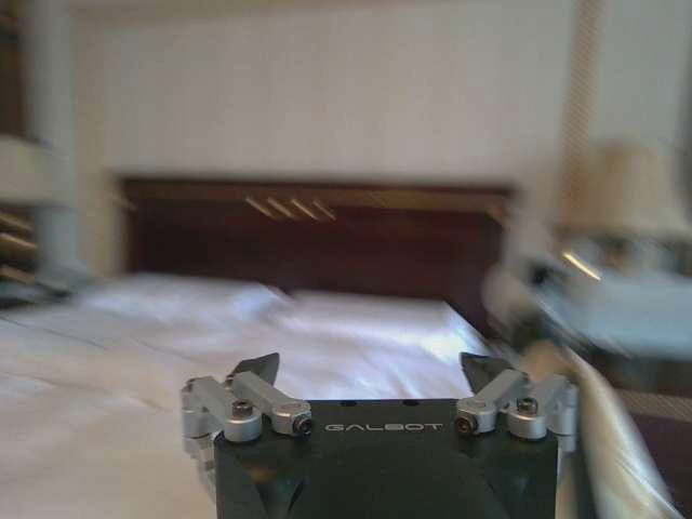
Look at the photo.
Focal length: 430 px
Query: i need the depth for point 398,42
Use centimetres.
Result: Roughly 199.4 cm from the viewpoint.
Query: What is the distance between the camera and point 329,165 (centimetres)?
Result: About 211.7 cm from the camera.
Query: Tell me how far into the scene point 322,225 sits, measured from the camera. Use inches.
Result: Roughly 82.4 in from the viewpoint.
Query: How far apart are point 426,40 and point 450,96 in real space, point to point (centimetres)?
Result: Straight line: 28.4 cm.
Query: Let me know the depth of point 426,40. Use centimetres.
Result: Looks like 196.0 cm.
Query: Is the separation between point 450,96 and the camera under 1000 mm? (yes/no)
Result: no
